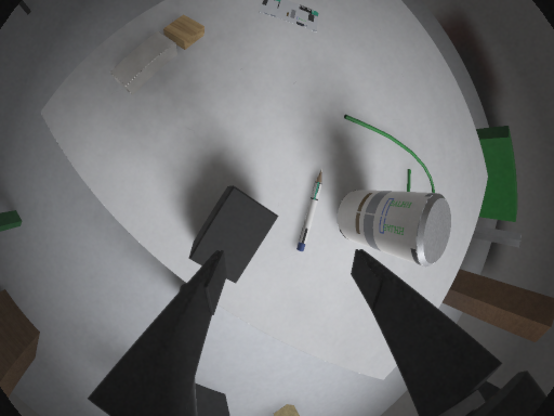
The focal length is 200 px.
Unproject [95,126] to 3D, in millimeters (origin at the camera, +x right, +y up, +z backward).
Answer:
(-192, 87, -145)

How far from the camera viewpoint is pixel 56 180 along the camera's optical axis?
24.55 inches

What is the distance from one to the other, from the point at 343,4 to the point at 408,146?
0.940 ft

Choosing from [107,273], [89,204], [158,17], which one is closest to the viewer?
[158,17]

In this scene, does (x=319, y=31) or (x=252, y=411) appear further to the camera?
(x=252, y=411)

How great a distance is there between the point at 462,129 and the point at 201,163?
63.9cm

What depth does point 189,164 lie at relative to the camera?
0.608 ft

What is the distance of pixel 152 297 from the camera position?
85.7cm

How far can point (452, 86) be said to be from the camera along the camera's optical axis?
35.5 centimetres

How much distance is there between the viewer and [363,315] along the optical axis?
11.13 inches

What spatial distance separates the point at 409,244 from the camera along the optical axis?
140 mm

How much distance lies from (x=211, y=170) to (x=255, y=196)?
0.172ft

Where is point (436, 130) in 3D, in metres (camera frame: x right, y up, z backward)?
(0.334, 0.162, -0.316)

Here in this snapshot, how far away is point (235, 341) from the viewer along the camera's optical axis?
3.363 feet

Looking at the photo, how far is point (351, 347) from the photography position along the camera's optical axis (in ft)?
0.94

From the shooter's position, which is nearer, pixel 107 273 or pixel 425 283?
pixel 425 283

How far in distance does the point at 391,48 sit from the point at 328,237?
37.4 cm
